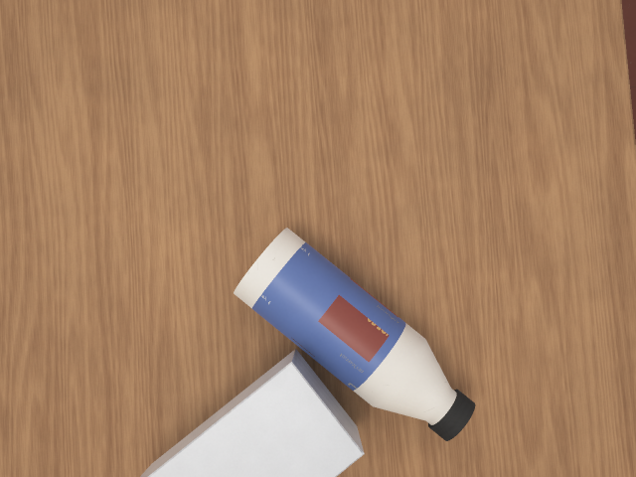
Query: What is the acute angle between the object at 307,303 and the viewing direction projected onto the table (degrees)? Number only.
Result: 51
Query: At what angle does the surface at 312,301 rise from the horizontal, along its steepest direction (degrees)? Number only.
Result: 3
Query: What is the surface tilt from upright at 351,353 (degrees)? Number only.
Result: 72
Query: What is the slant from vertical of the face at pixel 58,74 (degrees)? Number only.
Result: 90
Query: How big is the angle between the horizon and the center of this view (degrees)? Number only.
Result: 87
